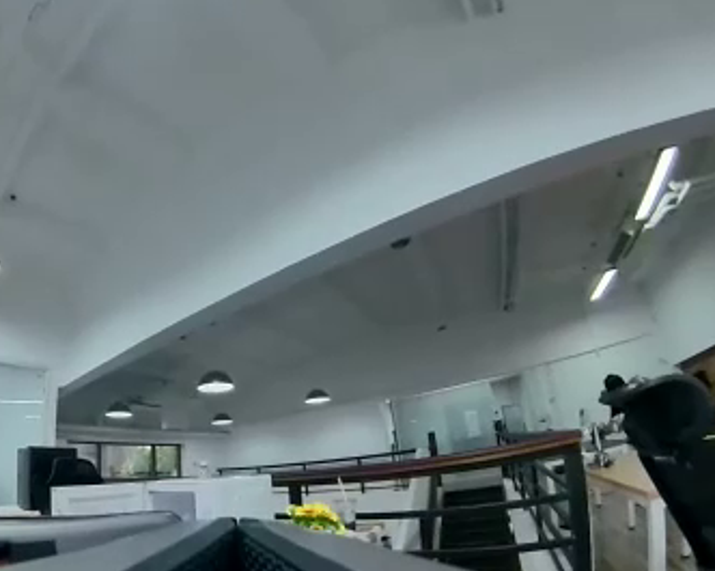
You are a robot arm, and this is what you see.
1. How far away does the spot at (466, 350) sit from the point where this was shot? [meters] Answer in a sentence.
The camera is 5.57 meters from the spot at (466, 350).
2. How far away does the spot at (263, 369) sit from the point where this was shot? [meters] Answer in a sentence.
The camera is 5.72 meters from the spot at (263, 369).
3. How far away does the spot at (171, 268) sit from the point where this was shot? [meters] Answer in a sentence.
The camera is 2.41 meters from the spot at (171, 268).
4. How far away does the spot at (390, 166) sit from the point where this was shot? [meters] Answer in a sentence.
The camera is 1.86 meters from the spot at (390, 166).
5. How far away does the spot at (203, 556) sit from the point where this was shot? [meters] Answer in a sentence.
The camera is 0.06 meters from the spot at (203, 556).
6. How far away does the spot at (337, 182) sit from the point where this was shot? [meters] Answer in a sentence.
The camera is 1.97 meters from the spot at (337, 182).
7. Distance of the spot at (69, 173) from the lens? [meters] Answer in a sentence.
I'd say 2.30 meters.
